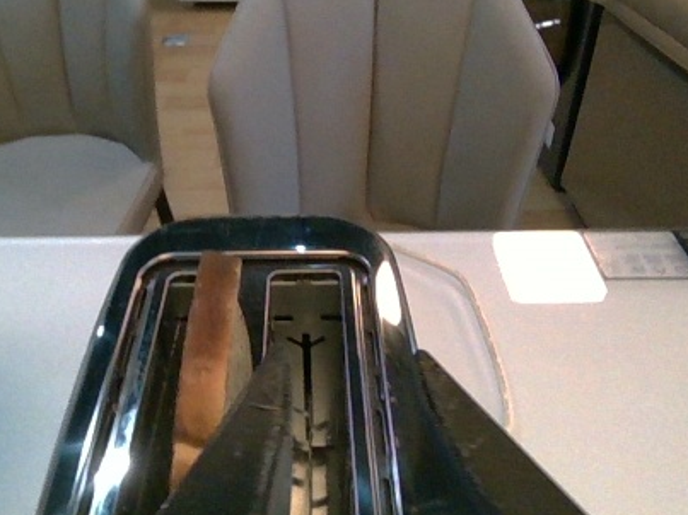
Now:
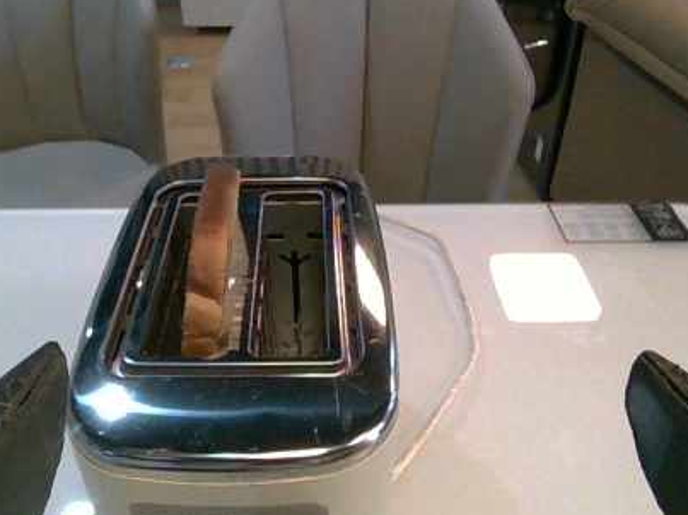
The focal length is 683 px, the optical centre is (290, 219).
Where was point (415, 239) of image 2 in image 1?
[436, 276]
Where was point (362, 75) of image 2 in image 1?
[370, 71]
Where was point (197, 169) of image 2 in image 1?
[189, 236]
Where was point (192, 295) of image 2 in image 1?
[181, 446]
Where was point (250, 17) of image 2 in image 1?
[249, 8]
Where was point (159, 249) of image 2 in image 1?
[143, 352]
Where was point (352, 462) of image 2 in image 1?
out of view
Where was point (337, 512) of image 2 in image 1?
out of view
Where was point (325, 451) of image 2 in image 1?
out of view
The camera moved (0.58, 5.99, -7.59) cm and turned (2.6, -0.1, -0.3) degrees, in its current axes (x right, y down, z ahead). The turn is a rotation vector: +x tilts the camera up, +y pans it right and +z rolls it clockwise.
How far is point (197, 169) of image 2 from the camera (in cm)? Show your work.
Same point in image 1: (189, 236)
Lens distortion: small
Corrected for the turn = (189, 236) rotated by (-2.6, 0.1, 0.3) degrees = (190, 267)
Disparity in y = 267 - 169 = 98 px
Pixels from centre = 267 - 219 = 48 px
Depth = (focal length · move down - pixels from centre · move ahead) / disparity = (683 · 5.99 - 48 · (-7.59)) / 98 = (4091.17 - (-364.32)) / 98 = 4455.49 / 98 = 45.5 cm
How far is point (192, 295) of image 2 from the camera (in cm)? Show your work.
Same point in image 1: (181, 446)
Lens distortion: small
Corrected for the turn = (181, 446) rotated by (-2.6, 0.1, 0.3) degrees = (179, 480)
Disparity in y = 480 - 295 = 185 px
Pixels from centre = 480 - 219 = 261 px
Depth = (focal length · move down - pixels from centre · move ahead) / disparity = (683 · 5.99 - 261 · (-7.59)) / 185 = (4091.17 - (-1980.99)) / 185 = 6072.16 / 185 = 32.8 cm
